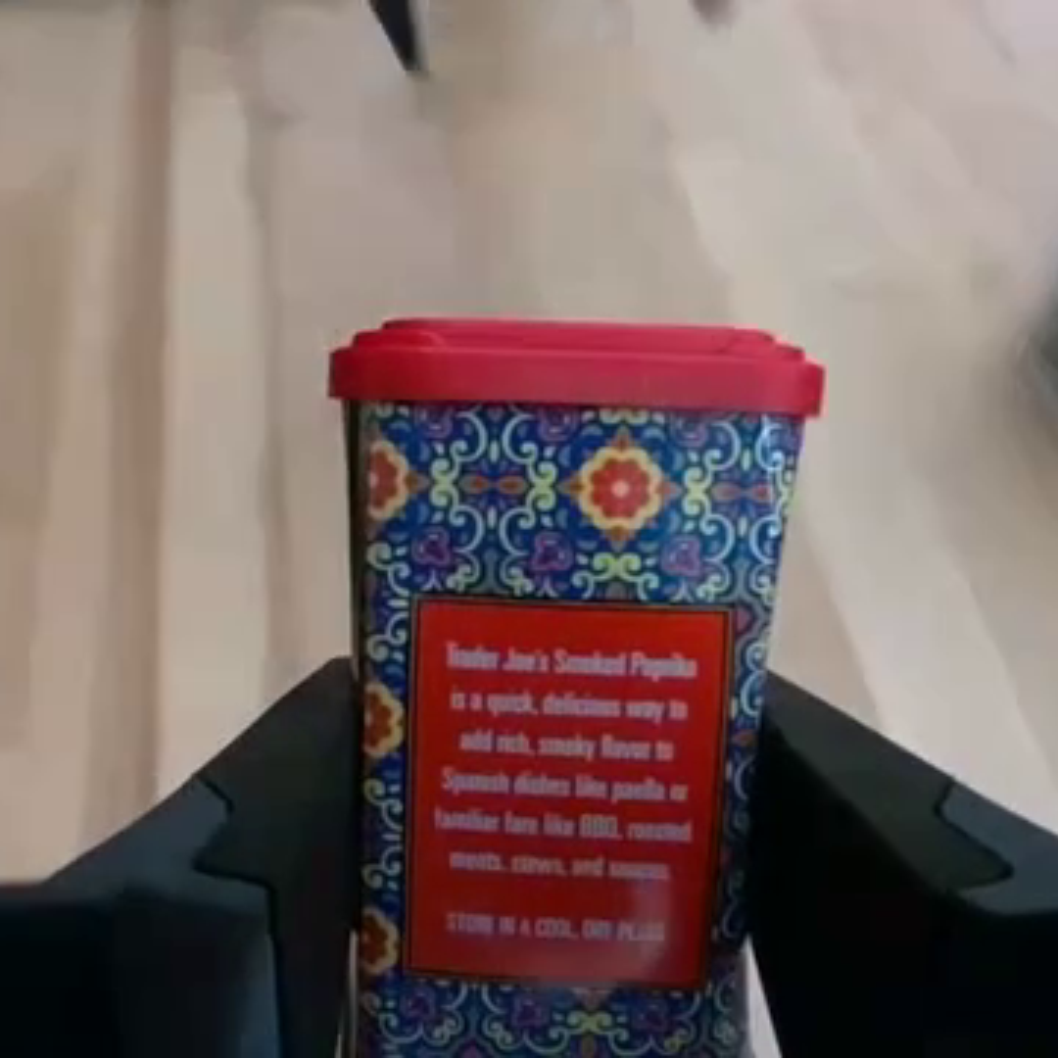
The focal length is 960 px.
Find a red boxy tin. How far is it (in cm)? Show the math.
Location: (574, 451)
Opposite edges: (362, 689), (762, 689)
Apparent span = 762 − 362 = 400 px
True span ≈ 3.4 cm
Depth = focal length × true span / apparent span = 960 × 3.4 / 400 = 8.2 cm
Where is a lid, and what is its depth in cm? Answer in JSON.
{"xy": [442, 362], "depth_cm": 7.8}
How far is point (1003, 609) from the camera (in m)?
0.325
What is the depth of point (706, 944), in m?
0.083
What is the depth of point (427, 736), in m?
0.082
